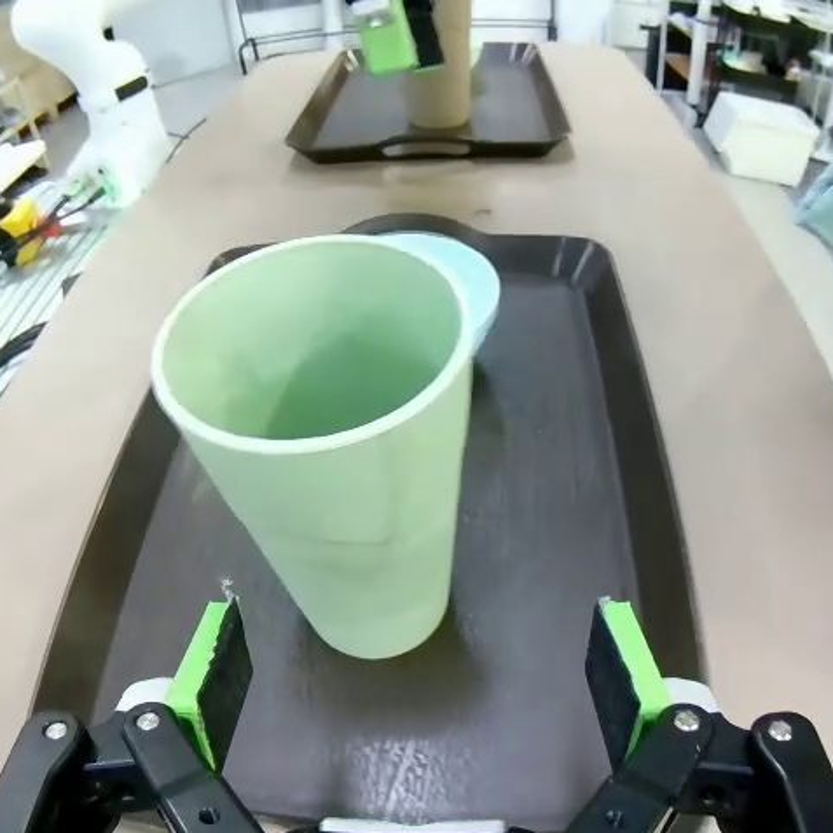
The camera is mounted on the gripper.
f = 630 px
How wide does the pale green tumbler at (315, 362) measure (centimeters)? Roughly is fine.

8 cm

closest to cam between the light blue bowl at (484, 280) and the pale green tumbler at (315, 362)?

the pale green tumbler

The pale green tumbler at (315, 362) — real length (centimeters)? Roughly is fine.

12 cm

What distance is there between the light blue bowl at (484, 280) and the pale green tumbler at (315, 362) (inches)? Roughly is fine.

7 in

